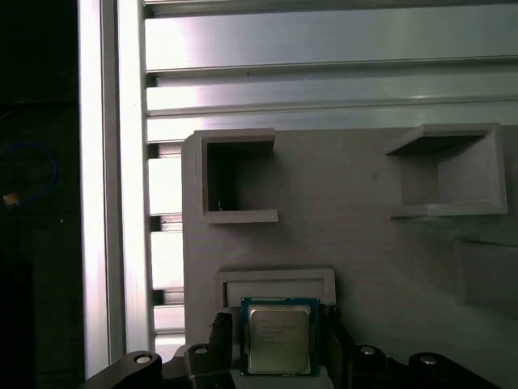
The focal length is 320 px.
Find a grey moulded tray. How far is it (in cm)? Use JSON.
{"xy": [452, 176], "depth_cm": 15.6}
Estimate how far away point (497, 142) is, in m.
0.130
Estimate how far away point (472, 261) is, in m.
0.157
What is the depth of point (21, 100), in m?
1.054
